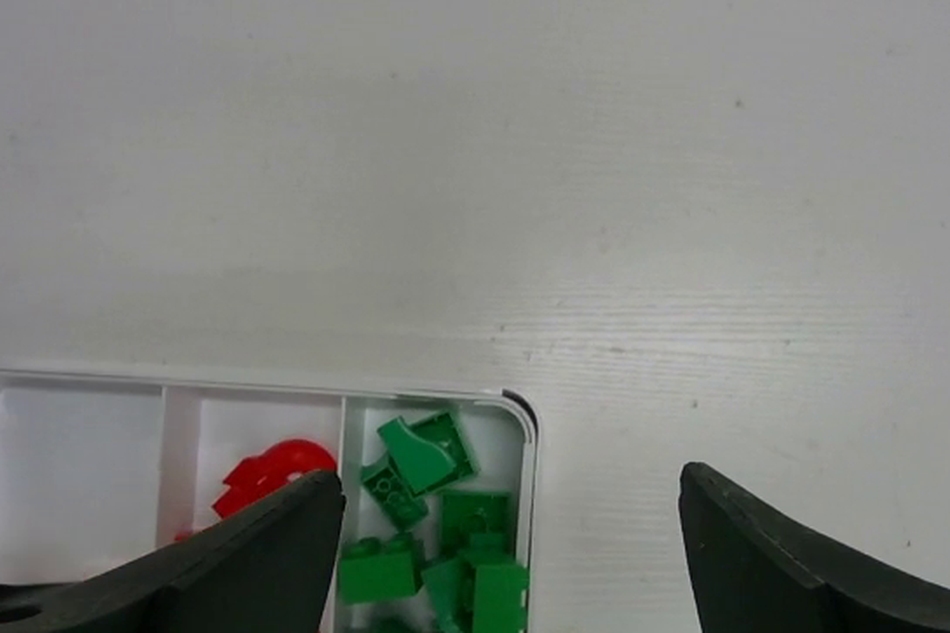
Do we move right or left to line up with the white plastic tray at (124,457)? Answer: left
From the camera, how far is the red plastic flower-printed brick at (264,473) (inches)? Answer: 12.3 inches
The green block at (377,571) sideways from the fingers: how far (inches)? Answer: left: 2.4 inches
Tell me the distance from the viewpoint to the white plastic tray at (124,457). (in inches) Answer: 12.9 inches
Report the depth value at the green block at (377,571). (in inches) Answer: 11.5 inches
Which direction, left or right, aligns the end effector with the red plastic flower-printed brick at (264,473)? Answer: left
